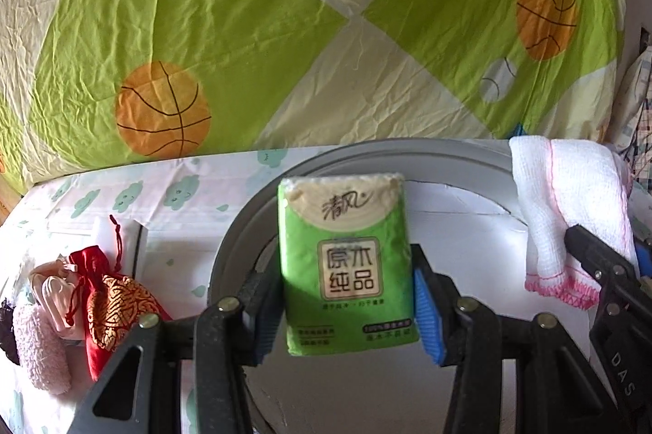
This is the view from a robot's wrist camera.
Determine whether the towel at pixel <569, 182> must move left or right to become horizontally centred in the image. left
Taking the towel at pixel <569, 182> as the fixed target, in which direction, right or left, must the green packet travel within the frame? right
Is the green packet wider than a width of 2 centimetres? yes
